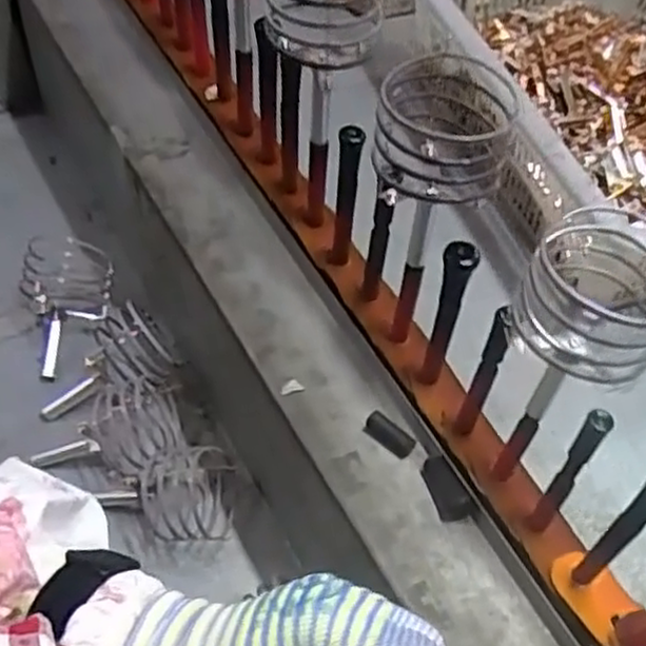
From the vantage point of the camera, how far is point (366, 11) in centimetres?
59.1

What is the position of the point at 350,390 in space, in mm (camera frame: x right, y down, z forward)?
(26, 62, 650)

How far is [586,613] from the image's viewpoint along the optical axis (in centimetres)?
51.8

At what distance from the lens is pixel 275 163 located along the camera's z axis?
0.802 meters

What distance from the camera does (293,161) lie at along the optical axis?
782mm

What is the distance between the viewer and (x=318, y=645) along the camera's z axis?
28.7 cm

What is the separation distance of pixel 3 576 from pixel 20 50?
871 mm

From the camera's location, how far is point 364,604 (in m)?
0.303

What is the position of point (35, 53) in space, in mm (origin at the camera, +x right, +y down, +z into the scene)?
(-326, -300, 976)

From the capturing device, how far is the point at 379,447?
0.623 meters

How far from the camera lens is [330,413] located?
2.101 ft

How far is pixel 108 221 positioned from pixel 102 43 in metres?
0.188

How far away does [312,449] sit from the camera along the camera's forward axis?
2.057 ft

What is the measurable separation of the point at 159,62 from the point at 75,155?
19.3 cm

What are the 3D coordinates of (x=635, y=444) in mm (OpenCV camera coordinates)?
(275, 108, 637)
